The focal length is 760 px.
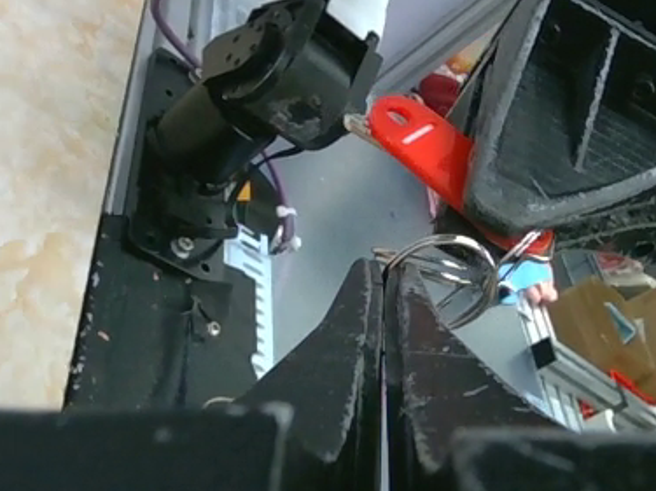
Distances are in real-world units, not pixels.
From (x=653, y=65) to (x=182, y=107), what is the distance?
1.129ft

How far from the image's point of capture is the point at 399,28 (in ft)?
2.688

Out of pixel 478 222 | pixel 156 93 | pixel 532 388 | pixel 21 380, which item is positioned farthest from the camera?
pixel 532 388

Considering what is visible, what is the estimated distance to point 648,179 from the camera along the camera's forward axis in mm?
172

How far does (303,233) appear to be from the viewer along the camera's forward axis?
1.963ft

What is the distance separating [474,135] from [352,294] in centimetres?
7.7

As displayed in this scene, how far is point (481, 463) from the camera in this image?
0.040 meters

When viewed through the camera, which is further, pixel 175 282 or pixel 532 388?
pixel 532 388

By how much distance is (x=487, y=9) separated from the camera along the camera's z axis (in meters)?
0.796

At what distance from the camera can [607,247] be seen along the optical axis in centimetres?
19.3

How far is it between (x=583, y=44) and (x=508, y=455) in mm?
176

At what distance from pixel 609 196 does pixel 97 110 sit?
39.6cm

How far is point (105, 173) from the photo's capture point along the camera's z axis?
0.470 metres

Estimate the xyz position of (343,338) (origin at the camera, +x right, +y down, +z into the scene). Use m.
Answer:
(0.002, 0.012, 0.104)

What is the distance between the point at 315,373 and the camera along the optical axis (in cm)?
9.2

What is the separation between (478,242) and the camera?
0.506 feet

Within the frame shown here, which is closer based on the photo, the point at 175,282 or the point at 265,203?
the point at 175,282

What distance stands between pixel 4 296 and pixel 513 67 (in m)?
0.287

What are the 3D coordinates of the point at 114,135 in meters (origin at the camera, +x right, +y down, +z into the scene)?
(-0.137, -0.072, 0.494)

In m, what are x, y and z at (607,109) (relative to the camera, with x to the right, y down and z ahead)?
(0.074, -0.036, 0.191)

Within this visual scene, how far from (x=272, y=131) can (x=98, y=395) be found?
0.609 ft

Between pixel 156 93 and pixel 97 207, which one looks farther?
pixel 156 93

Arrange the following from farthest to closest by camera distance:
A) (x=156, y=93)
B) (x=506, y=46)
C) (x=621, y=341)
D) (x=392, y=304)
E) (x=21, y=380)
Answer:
1. (x=621, y=341)
2. (x=156, y=93)
3. (x=21, y=380)
4. (x=506, y=46)
5. (x=392, y=304)
